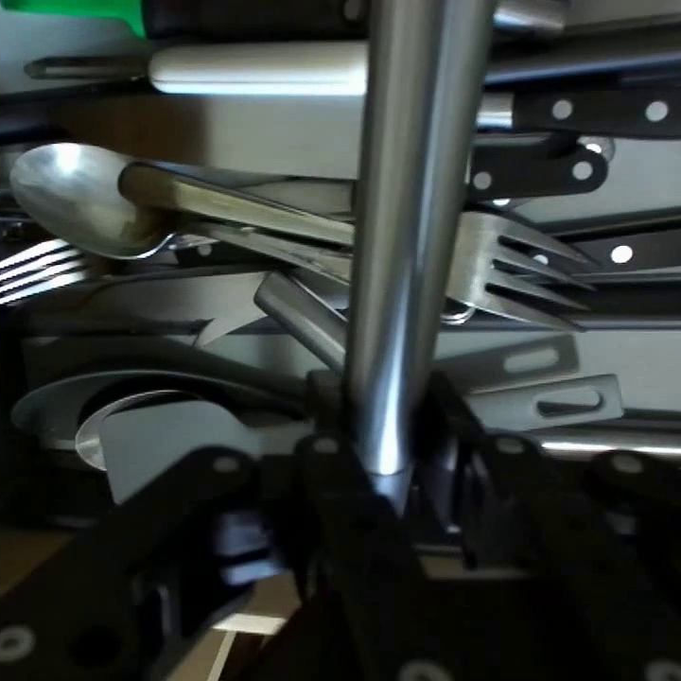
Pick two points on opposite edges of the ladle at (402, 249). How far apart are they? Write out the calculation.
Real span ≈ 1.8 cm
Edge pixels: (354, 246), (451, 254)
Apparent span = √((451 − 354)² + (254 − 246)²) = 97 px
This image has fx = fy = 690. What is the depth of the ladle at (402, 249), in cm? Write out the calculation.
Distance from the camera = focal length × real span ÷ apparent span = 690 × 1.8 ÷ 97 = 12.8 cm
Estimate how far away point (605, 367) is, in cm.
33.6
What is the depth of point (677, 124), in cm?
26.5
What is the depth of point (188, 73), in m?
0.31
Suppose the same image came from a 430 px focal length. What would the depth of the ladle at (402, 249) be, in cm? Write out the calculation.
Distance from the camera = focal length × real span ÷ apparent span = 430 × 1.8 ÷ 97 = 8.0 cm
